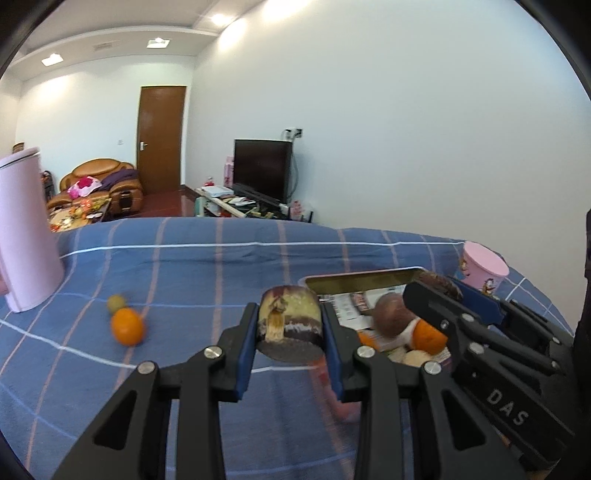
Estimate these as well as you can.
Estimate the camera's range to the spot at pixel <207, 119>. (Unit: mm) A rough figure will do.
2642 mm
Estimate the camera's range to the spot at pixel <115, 372>. (Unit: mm) A rough figure will do.
139 mm
Estimate the camera's range to the spot at pixel <191, 166>. (Unit: mm) A rough figure will do.
3368 mm
Estimate the camera's range to the spot at pixel <474, 232>. (Unit: mm) A rough figure will do.
779 mm
Estimate the camera's range to the spot at pixel <426, 300>. (Unit: mm) A rough figure will do.
107 mm
Estimate the camera's range to the spot at pixel <341, 88>. (Unit: mm) A rough figure will do.
1123 mm
